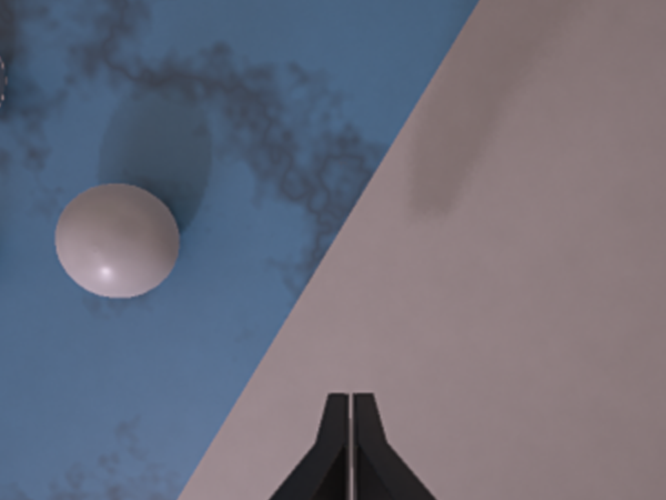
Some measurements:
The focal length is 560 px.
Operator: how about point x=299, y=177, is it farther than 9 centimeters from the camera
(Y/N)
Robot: Y
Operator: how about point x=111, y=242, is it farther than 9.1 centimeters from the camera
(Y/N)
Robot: Y
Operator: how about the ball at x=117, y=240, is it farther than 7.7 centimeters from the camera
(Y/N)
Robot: Y
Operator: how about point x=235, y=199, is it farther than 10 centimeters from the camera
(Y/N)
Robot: Y
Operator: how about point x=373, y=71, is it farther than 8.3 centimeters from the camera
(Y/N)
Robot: Y
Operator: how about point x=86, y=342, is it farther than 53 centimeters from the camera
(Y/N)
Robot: N
